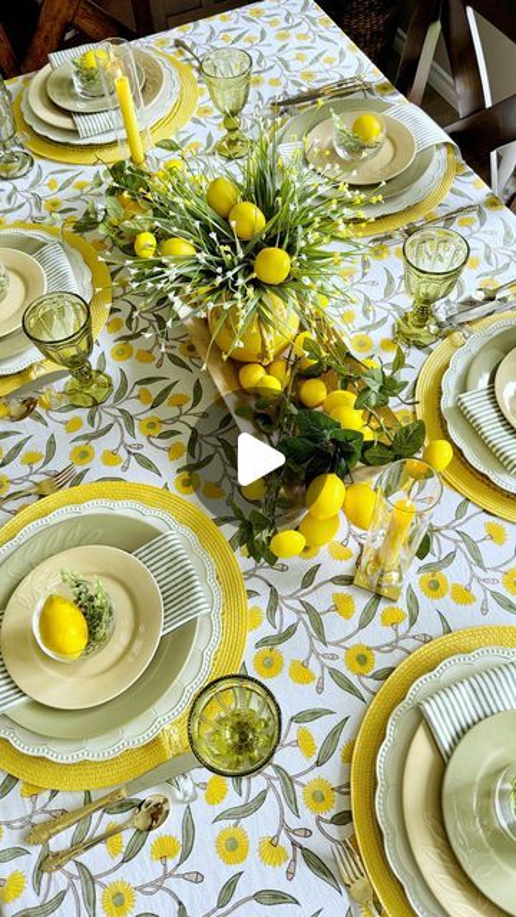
Operator: How far is the stacked plate setting at pixel 65,102 to the lemon centerpiece arrangement at pixel 231,245 in meters? Leave out the unit.
Robot: 0.66
Operator: Check which of the lemon centerpiece arrangement at pixel 231,245 and the white textured plate at pixel 106,135 is farther from the camera.
Robot: white textured plate
Operator: What depth would a depth sensor at the camera report for the spot at pixel 465,731 in meters? Leave out the unit.
Robot: 1.32
Operator: Give an estimate of the distance between the yellow woven placemat at pixel 113,149 and the white textured plate at pixel 106,135. [meters] Leave out the unit.
Robot: 0.03
